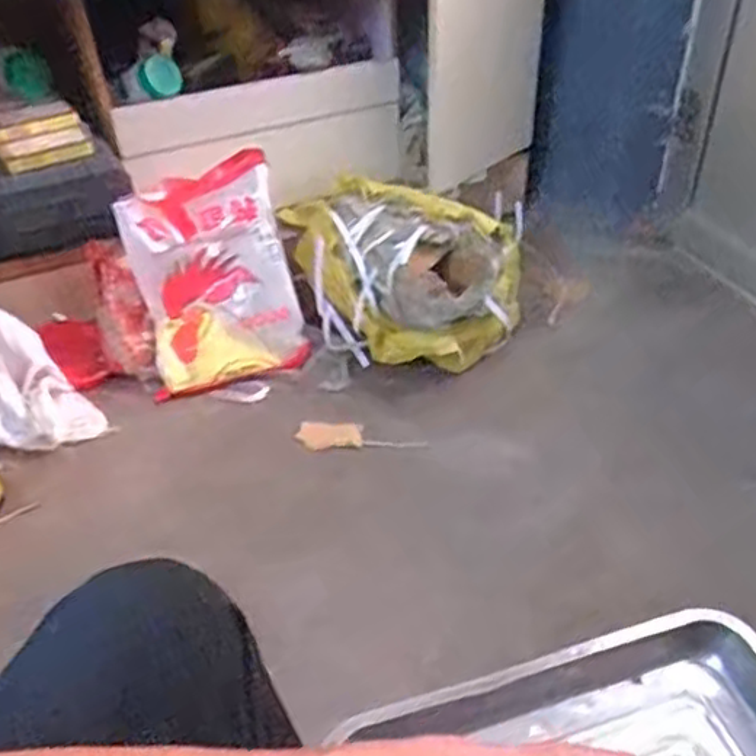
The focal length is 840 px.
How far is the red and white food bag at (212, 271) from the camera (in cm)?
125.9
